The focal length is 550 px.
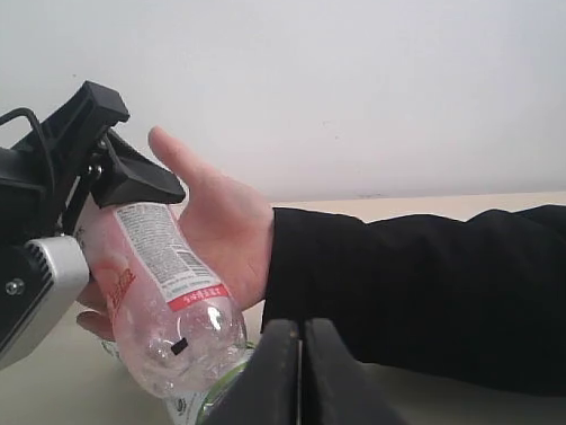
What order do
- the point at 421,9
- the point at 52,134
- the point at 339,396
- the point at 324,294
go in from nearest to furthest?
the point at 339,396, the point at 52,134, the point at 324,294, the point at 421,9

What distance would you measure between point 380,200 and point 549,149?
218mm

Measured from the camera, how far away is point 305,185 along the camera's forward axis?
69.3 cm

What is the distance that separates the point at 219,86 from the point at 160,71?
6.6cm

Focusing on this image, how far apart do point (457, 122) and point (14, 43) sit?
49.7 cm

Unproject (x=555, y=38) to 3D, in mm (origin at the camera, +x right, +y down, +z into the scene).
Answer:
(300, -191, 606)

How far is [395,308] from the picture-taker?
0.311 m

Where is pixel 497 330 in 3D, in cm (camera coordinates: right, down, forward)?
(11.8, 6.5, 30.5)

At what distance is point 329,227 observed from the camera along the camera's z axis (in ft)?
1.055

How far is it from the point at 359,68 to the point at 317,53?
0.050m

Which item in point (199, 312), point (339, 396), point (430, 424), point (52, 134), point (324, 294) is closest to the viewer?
point (339, 396)

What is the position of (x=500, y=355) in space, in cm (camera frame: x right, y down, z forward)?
(12.1, 7.9, 30.9)

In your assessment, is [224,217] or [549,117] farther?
[549,117]

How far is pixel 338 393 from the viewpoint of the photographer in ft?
0.282

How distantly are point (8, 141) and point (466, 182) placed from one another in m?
0.551

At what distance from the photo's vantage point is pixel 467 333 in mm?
306

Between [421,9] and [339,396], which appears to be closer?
[339,396]

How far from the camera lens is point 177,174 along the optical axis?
319 mm

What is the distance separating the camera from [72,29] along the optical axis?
0.584m

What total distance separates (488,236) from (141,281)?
194 millimetres

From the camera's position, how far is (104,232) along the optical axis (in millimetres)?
258

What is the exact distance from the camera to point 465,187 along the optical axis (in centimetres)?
70.6

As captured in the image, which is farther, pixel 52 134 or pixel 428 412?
pixel 428 412
